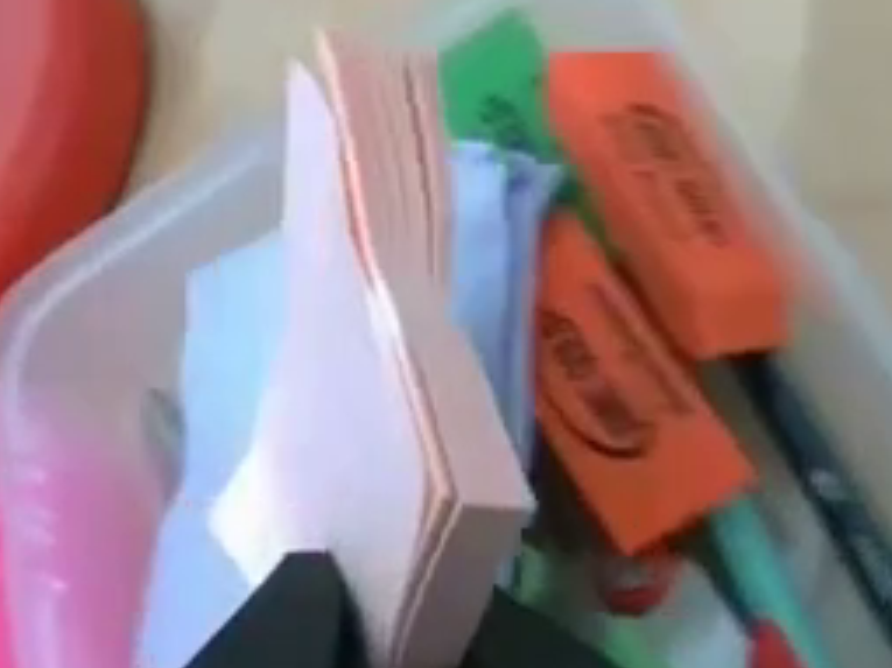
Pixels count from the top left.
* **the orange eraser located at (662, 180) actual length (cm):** 4.7
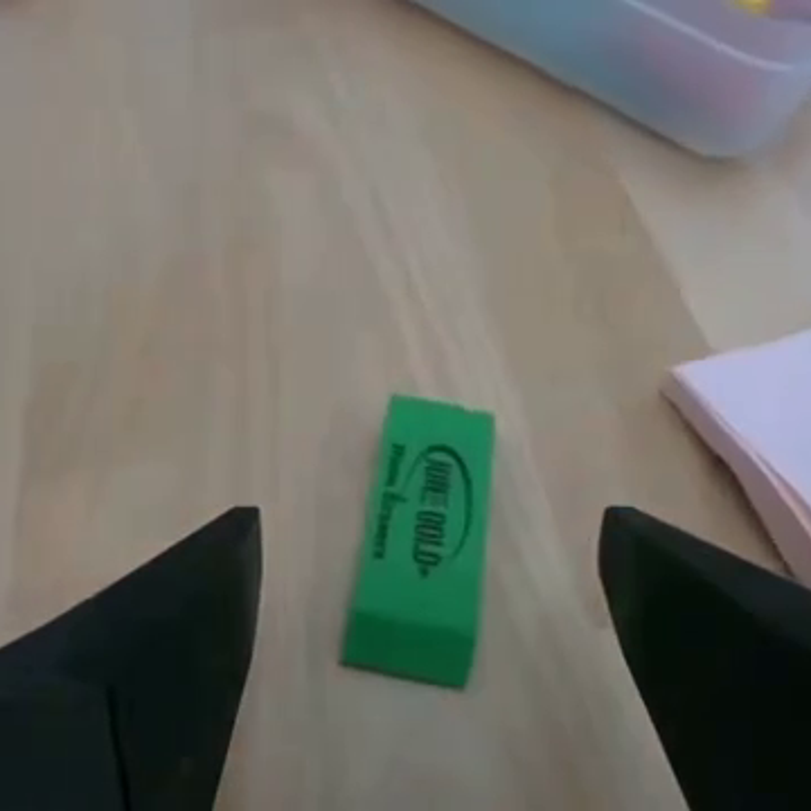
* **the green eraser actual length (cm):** 4.7
